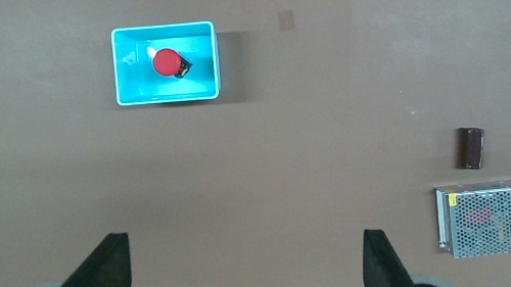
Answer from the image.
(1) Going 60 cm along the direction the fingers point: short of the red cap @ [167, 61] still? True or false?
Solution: False.
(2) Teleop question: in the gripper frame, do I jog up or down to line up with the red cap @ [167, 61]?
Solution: Go up.
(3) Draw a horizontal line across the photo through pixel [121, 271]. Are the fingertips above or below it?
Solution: In the photo, the fingertips are above pixel [121, 271].
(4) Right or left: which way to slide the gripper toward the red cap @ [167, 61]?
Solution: The answer is left.
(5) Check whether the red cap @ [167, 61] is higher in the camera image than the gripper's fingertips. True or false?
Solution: True.
